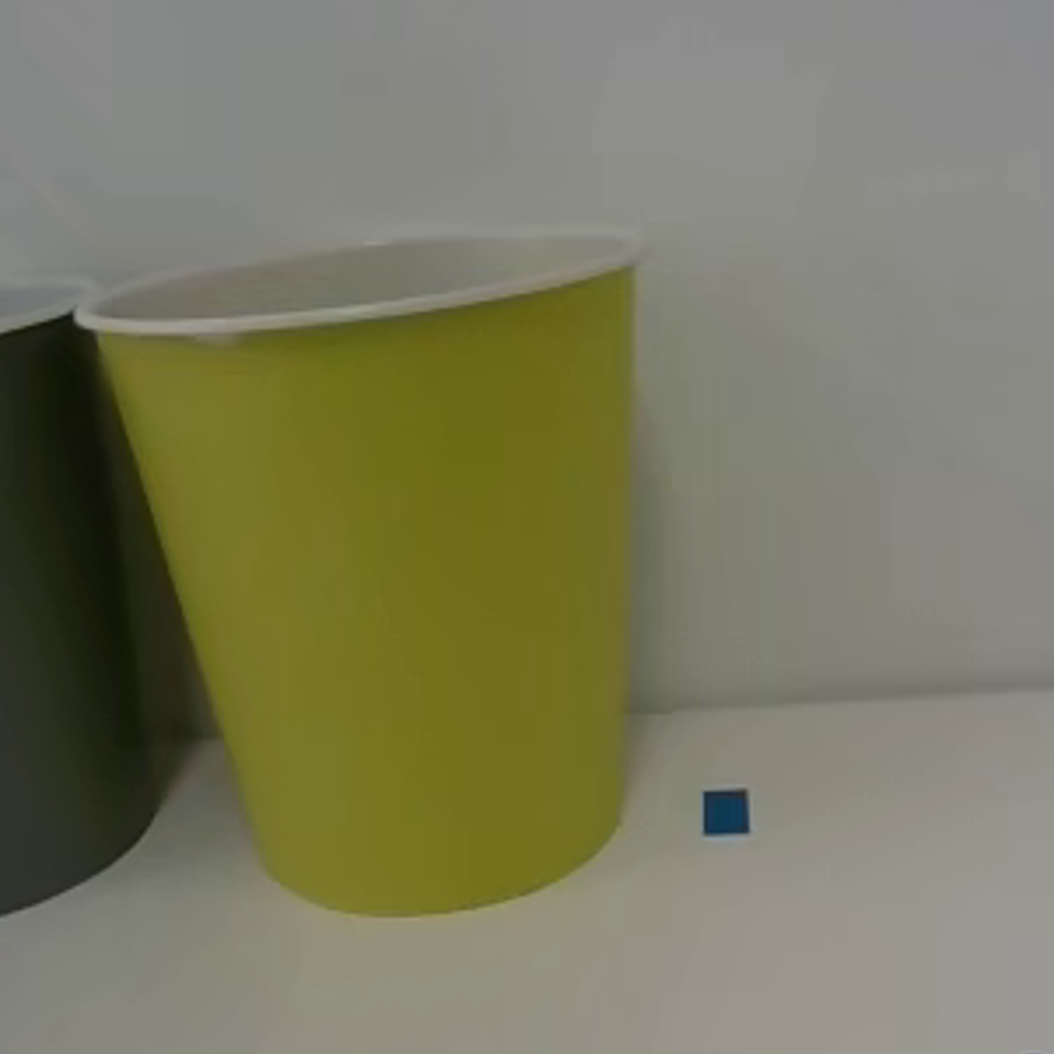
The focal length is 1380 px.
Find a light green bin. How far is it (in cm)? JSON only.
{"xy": [397, 593], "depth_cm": 46.2}
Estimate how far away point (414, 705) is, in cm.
48.4
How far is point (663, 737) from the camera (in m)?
0.651
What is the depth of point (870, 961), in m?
0.474
